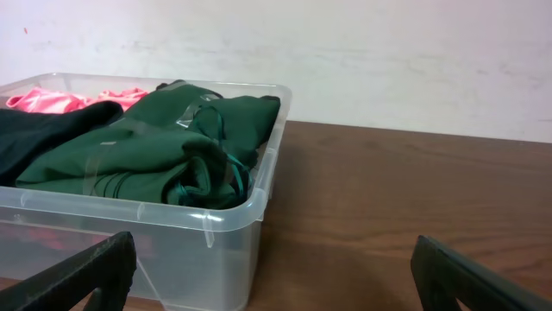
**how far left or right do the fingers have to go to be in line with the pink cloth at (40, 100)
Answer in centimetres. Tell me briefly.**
Looks like 28.8 centimeters left.

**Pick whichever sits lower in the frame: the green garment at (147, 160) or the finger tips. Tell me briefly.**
The finger tips are lower in the frame.

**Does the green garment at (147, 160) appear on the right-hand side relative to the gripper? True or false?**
False

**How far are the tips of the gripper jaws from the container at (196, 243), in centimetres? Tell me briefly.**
About 10.2 centimeters.

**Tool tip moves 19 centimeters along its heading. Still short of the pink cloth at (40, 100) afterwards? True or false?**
True

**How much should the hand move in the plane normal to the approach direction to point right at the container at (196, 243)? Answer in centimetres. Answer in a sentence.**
Go 5.0 centimeters left and 5.6 centimeters down.

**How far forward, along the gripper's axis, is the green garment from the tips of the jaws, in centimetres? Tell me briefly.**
8.4 centimeters forward.

